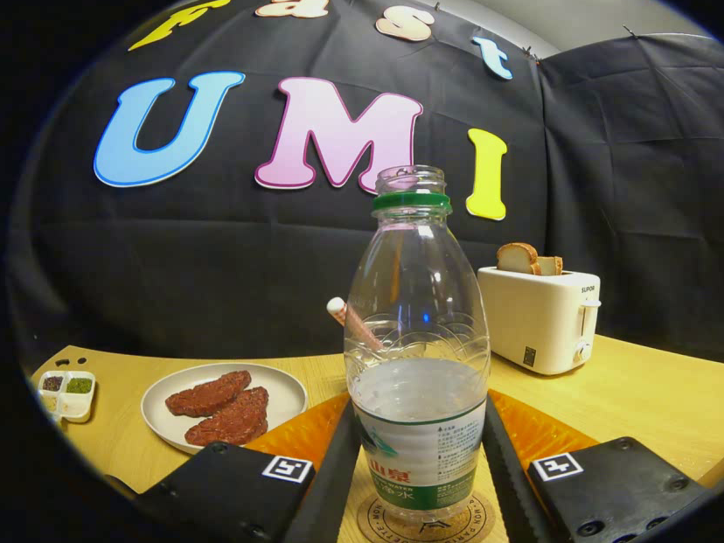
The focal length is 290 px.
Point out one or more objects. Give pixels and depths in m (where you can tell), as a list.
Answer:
- white toaster (545, 317): 0.320 m
- clear plastic bottle (418, 317)
- orange mat (540, 429): 0.079 m
- brown stick (352, 322): 0.107 m
- round cork coaster (427, 534)
- plate (287, 392): 0.303 m

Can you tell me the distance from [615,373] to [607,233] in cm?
65.9

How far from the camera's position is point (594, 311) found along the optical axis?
30.6 centimetres

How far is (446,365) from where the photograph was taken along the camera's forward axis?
93 mm

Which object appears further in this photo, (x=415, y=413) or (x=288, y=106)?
(x=288, y=106)

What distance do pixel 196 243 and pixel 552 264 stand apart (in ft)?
1.956

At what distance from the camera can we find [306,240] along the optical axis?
0.519 metres

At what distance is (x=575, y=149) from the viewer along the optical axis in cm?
72.8

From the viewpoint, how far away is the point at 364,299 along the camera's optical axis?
4.13 inches

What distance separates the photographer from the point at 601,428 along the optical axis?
0.168 m

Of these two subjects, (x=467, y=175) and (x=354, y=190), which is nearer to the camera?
(x=354, y=190)

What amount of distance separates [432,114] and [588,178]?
1.992 feet

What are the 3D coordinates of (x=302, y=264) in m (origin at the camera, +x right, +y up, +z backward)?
(-0.109, 0.015, -0.520)

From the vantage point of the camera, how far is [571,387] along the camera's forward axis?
0.875ft

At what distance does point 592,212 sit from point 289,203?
0.908 m

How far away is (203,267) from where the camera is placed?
452mm

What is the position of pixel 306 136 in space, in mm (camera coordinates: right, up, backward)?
(-122, 296, -497)

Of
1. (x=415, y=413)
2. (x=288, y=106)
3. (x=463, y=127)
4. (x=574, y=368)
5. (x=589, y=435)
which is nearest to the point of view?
(x=415, y=413)
